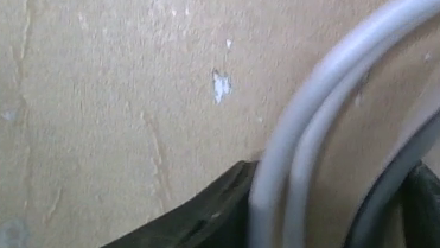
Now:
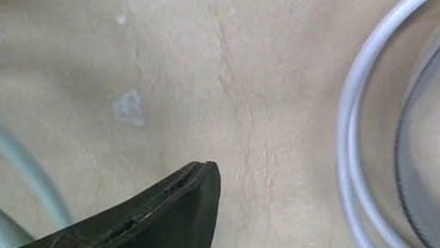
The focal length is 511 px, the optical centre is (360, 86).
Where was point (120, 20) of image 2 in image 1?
[8, 116]
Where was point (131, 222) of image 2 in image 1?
on the gripper
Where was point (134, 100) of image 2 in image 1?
[18, 234]
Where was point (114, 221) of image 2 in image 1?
on the gripper
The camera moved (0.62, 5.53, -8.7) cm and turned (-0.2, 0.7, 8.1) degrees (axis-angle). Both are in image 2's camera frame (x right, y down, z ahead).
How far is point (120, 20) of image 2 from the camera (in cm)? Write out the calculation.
Match in image 1: (8, 116)
Lens distortion: too large to triangulate
Depth ≈ 24.1 cm
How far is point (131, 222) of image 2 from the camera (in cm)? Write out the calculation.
Match in image 1: it moves with the camera, so can't triangulate
Depth ≈ 9.4 cm
